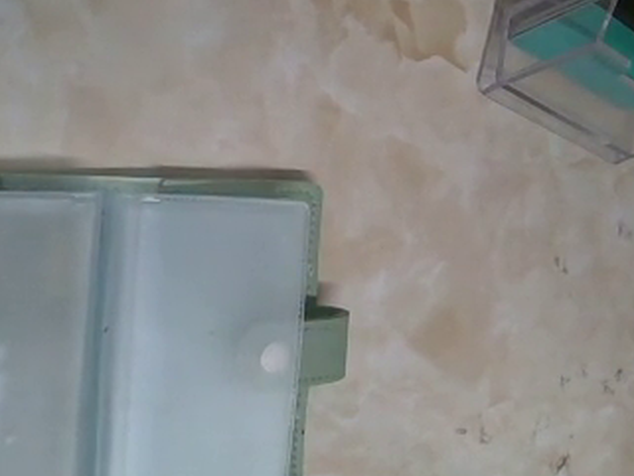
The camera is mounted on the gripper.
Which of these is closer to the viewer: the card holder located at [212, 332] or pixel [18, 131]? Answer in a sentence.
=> Comparing how far the card holder located at [212, 332] and pixel [18, 131] are from the camera, the nearer is pixel [18, 131].
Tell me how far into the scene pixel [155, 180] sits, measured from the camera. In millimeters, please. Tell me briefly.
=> The image puts pixel [155, 180] at a depth of 217 mm.
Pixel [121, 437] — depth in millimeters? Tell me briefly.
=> Pixel [121, 437] is at a depth of 215 mm.
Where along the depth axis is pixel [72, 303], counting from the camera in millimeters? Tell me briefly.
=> The camera's distance to pixel [72, 303] comes out to 199 mm.
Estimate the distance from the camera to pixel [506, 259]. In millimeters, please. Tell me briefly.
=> Pixel [506, 259] sits 325 mm from the camera.
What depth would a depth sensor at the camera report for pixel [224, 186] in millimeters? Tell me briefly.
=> Measured from the camera, pixel [224, 186] is 233 mm away.
